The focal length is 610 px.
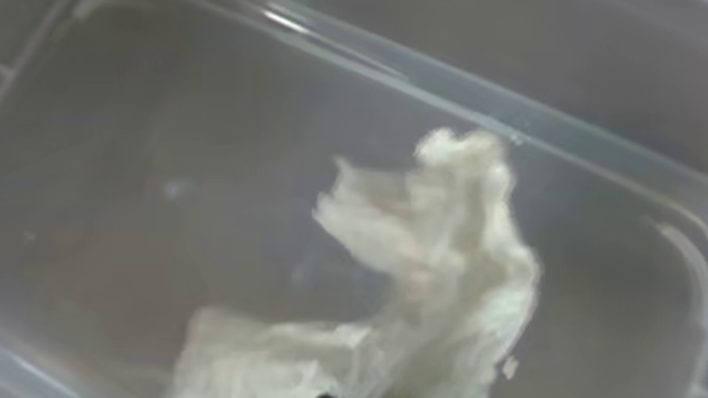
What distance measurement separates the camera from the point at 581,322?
8.66 inches

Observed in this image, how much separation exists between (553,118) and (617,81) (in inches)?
1.51

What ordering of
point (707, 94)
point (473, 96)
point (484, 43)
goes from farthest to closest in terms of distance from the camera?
point (473, 96)
point (484, 43)
point (707, 94)

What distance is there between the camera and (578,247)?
22.7cm

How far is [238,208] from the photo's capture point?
0.770ft

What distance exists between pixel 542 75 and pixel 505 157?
0.112 feet

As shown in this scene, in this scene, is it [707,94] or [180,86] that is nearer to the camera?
[707,94]

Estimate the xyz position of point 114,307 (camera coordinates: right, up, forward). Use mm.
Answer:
(-90, -41, 228)

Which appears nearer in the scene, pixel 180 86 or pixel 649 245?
pixel 649 245

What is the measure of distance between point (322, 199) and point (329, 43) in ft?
0.213

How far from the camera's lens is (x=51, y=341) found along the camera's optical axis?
8.88 inches

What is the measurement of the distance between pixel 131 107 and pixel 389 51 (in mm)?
107

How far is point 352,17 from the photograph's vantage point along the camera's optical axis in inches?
9.55

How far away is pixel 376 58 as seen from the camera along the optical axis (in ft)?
0.806

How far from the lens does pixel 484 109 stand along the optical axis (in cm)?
24.0

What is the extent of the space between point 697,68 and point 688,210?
0.081m

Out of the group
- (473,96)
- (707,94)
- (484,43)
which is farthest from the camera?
(473,96)

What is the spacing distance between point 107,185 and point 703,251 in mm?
229

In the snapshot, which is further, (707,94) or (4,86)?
(4,86)

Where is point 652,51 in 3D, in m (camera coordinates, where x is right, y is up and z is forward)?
(0.083, 0.041, 0.168)

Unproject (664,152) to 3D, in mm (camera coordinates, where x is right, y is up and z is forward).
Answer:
(115, 17, 225)

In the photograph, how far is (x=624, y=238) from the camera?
0.227 metres

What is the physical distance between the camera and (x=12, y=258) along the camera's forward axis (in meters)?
0.234
